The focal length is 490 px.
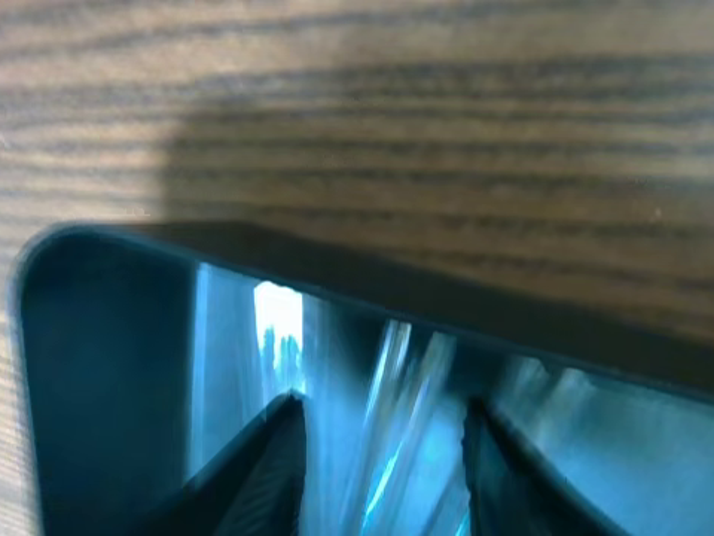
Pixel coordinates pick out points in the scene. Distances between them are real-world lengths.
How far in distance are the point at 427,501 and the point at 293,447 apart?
4.9 centimetres

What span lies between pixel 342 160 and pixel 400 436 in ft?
0.234

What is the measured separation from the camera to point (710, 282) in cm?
9.5

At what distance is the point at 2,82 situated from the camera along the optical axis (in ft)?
0.463

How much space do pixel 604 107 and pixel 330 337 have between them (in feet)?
0.262

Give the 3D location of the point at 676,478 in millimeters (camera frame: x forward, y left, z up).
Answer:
(105, -73, -48)

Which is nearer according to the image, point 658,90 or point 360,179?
point 658,90

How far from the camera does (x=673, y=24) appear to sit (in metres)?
0.088

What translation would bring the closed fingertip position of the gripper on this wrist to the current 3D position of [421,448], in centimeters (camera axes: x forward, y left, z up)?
(2.7, -1.0, -1.7)

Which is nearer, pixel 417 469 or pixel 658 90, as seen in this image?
pixel 658 90

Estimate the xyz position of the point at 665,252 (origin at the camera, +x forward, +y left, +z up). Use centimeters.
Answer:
(9.6, -6.4, 0.3)

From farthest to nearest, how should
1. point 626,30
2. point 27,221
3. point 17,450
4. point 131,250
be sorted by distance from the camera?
point 17,450, point 27,221, point 131,250, point 626,30

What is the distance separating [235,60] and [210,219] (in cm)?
4.0

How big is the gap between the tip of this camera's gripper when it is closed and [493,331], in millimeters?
33

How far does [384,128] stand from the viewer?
0.358ft

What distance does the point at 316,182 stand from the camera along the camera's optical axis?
4.63 inches

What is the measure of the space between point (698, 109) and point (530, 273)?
0.045 m

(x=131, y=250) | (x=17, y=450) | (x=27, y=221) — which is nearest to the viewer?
(x=131, y=250)

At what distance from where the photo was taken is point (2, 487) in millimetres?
193

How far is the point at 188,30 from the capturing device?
11.9 cm

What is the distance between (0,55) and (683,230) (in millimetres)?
177

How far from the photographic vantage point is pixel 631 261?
0.324ft

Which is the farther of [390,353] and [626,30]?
[390,353]

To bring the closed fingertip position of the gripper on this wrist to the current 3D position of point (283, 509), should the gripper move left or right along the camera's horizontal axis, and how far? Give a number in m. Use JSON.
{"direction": "left", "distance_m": 0.020}

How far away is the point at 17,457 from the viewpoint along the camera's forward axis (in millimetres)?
185

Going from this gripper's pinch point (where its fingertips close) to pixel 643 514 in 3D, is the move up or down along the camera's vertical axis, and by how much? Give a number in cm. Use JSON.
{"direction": "down", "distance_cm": 2.9}

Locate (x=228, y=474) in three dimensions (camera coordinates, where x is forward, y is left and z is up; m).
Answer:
(0.072, 0.019, -0.030)
